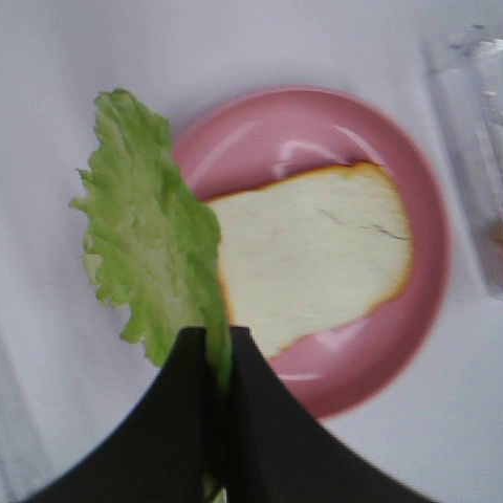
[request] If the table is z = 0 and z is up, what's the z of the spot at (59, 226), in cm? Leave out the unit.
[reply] 0.0
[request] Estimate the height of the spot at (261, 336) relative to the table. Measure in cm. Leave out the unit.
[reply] 2.7
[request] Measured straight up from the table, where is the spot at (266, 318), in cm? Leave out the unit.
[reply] 2.7
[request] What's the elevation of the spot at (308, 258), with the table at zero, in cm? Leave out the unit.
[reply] 2.8
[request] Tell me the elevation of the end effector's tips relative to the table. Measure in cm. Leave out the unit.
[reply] 20.5
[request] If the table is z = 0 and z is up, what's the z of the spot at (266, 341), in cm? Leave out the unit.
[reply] 2.7
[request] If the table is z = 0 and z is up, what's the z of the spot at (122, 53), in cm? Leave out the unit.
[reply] 0.0
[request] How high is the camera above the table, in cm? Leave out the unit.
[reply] 32.3
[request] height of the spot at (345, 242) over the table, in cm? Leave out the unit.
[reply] 2.9
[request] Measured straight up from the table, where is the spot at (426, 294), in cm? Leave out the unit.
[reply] 2.4
